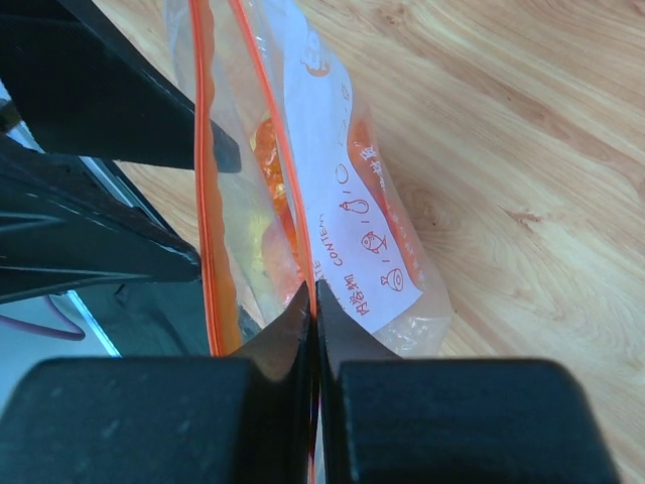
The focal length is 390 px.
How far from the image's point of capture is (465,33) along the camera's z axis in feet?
0.971

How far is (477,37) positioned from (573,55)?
0.067 m

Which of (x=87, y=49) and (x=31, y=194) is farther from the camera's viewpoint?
(x=87, y=49)

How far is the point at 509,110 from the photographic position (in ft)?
0.916

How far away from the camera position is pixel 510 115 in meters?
0.279

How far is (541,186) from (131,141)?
25.5cm

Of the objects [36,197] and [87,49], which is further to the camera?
[87,49]

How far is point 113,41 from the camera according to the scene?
11.8 centimetres

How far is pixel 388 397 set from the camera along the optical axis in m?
0.032

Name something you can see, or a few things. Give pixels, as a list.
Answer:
- clear crinkly plastic zip-top bag (348, 237)
- orange-red zip strip (206, 202)

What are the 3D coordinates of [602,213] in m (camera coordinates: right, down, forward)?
(0.186, -0.018, 0.252)

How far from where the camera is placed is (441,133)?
296 millimetres

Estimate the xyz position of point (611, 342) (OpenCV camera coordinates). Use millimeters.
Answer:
(186, 65, 244)

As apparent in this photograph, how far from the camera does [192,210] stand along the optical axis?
377mm

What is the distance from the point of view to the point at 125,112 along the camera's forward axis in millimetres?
133

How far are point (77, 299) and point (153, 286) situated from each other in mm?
111

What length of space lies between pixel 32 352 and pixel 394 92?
0.477m

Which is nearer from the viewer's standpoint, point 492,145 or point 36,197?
point 36,197
